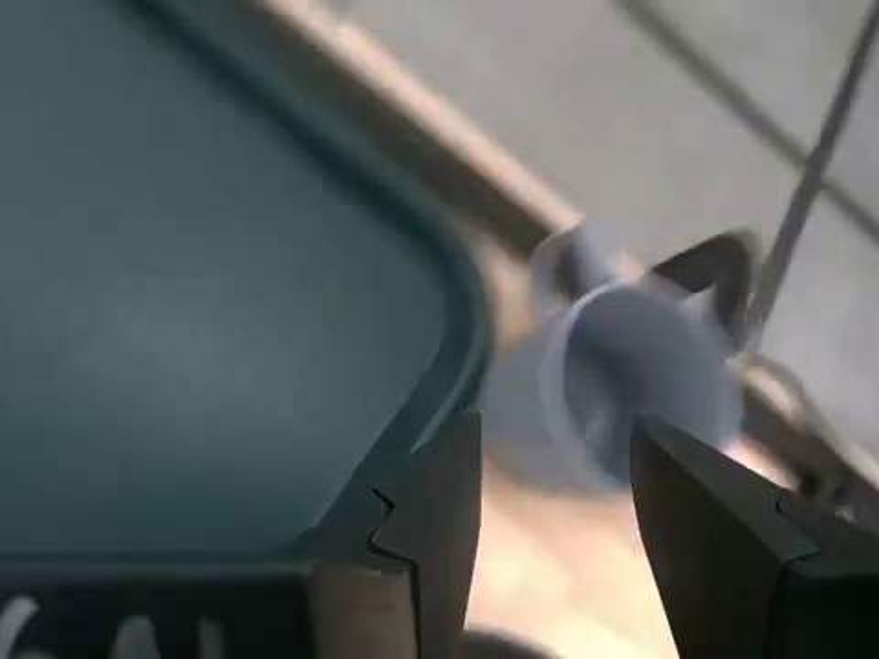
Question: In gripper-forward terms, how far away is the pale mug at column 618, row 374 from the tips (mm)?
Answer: About 161 mm, forward only.

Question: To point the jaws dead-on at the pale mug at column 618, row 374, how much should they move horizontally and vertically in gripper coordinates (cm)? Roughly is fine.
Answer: Move 4 cm right and 6 cm down.

